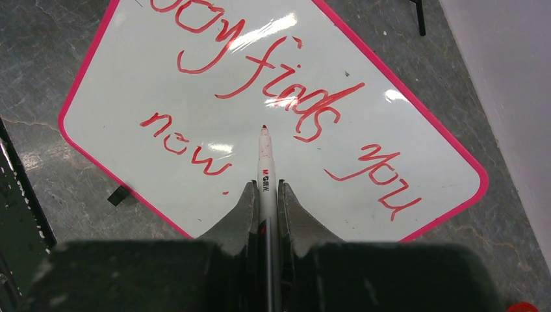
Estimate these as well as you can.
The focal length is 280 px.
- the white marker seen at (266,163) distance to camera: 0.158 m
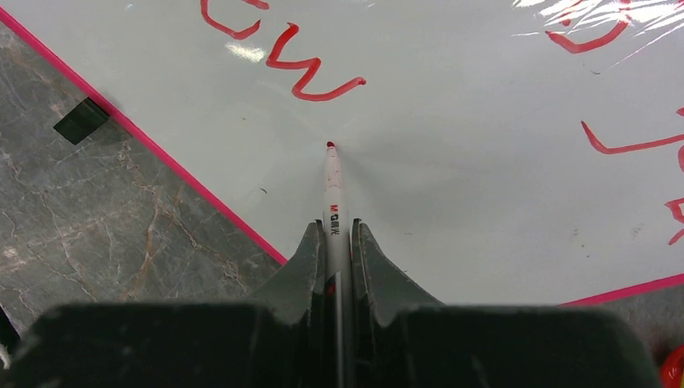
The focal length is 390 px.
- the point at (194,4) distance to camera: 0.155 m
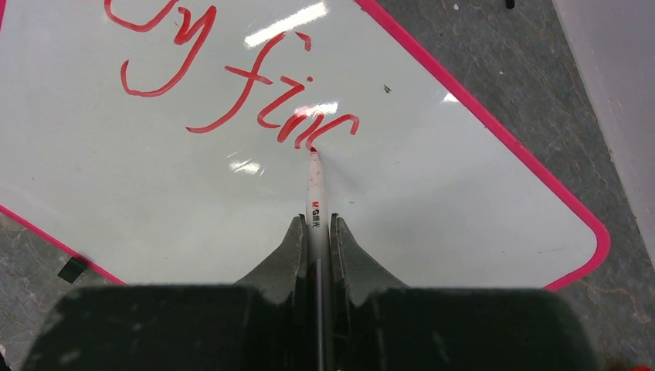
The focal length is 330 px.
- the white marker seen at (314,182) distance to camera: 0.154 m
